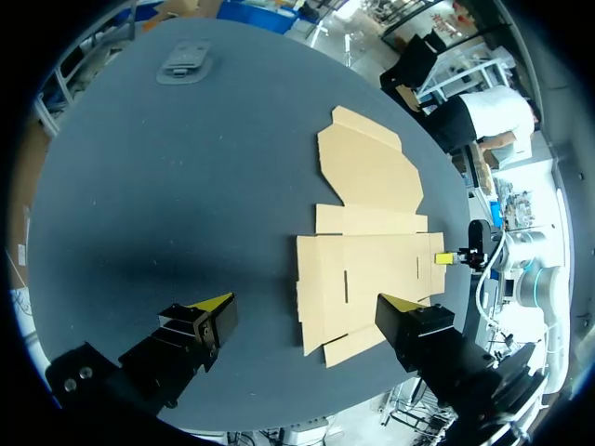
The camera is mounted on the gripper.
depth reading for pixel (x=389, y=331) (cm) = 9.6
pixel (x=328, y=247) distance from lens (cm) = 24.5
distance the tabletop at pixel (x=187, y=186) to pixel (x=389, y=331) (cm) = 21.4
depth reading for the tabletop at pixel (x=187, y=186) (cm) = 17.2
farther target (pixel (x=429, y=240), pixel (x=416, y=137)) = pixel (x=416, y=137)
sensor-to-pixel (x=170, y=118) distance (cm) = 16.3
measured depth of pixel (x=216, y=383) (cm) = 15.2
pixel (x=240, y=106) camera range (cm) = 20.9
